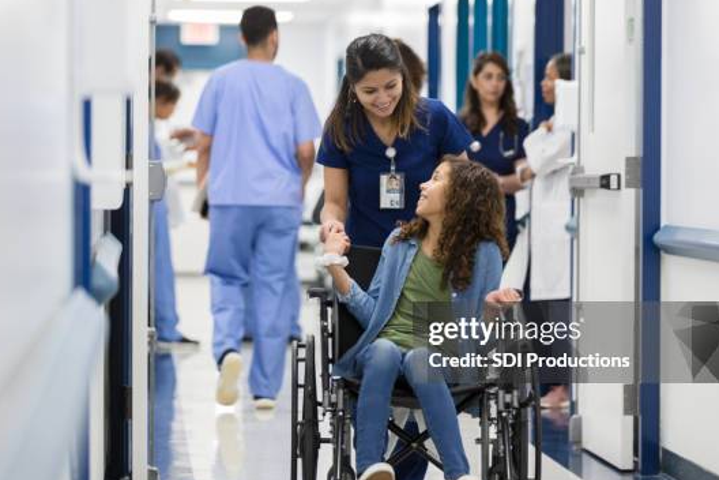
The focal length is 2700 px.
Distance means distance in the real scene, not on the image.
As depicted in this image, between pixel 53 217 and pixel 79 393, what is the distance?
625 millimetres

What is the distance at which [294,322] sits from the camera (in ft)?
47.6

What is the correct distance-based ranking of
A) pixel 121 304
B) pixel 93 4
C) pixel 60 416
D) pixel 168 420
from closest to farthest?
1. pixel 60 416
2. pixel 93 4
3. pixel 121 304
4. pixel 168 420

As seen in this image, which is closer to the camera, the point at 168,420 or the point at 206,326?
the point at 168,420

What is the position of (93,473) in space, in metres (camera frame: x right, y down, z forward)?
(-0.62, 0.54, 6.24)

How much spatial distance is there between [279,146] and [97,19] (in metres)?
7.91

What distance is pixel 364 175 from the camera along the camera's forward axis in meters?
6.89

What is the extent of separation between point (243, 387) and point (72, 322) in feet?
29.5

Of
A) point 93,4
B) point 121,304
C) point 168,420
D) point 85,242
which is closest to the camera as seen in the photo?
point 93,4

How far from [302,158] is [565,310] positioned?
1.27m

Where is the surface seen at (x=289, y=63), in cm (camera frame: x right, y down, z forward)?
(-86, -215, 3295)

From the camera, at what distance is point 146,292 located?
750cm

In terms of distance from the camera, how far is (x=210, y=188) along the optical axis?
11295 mm

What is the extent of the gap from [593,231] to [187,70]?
22.9 meters

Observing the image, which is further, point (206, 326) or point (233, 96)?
point (206, 326)

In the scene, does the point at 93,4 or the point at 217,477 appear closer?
the point at 93,4

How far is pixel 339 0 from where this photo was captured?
91.6 feet

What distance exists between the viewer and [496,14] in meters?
16.3

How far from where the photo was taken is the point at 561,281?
11.1 metres

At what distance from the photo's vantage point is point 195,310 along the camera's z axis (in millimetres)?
20092

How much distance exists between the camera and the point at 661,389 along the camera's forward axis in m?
8.71

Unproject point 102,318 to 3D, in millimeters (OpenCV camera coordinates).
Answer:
(-452, 138, 4750)

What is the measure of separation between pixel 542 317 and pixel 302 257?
533 inches
